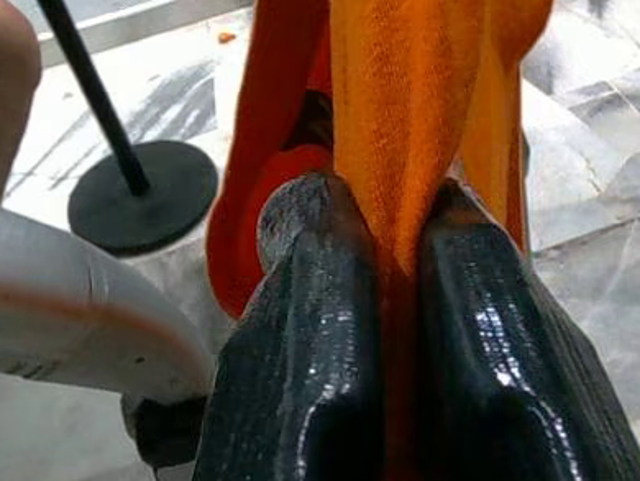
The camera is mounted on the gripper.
**Please tell me whether the spot at x=314, y=299 or the spot at x=141, y=243 is farther from the camera.**
the spot at x=141, y=243

**Please tell me whether the spot at x=41, y=171 or the spot at x=411, y=314 is farther from the camera.**
the spot at x=41, y=171

**Please tell me whether the spot at x=629, y=260 or the spot at x=424, y=166 is farther from the camera.**
the spot at x=629, y=260

